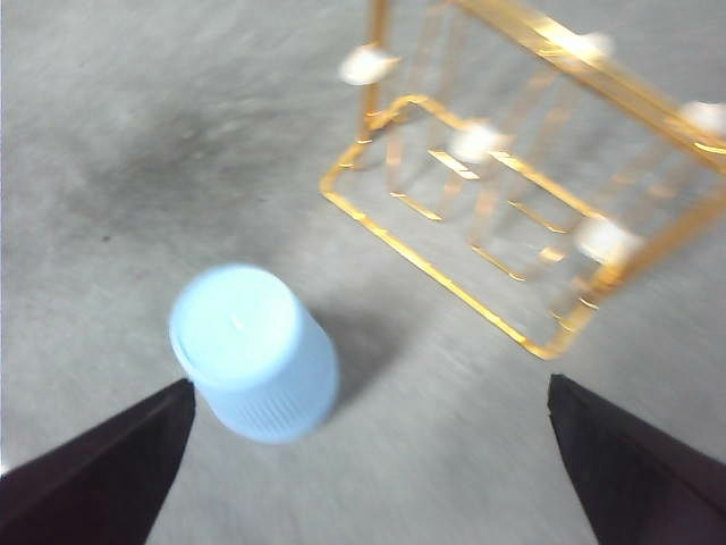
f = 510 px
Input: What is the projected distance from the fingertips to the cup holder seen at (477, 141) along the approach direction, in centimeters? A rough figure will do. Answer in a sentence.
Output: Measured along the approach axis, the fingertips are short of the cup holder seen at (477, 141) by 17 centimeters.
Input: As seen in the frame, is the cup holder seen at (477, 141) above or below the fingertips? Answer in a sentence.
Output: The cup holder seen at (477, 141) appears above the fingertips in the frame.
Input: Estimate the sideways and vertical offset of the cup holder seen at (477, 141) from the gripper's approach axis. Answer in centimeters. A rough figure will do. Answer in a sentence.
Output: To center the cup holder seen at (477, 141) on the tool axis, the gripper moves 6 centimeters right and 4 centimeters up.
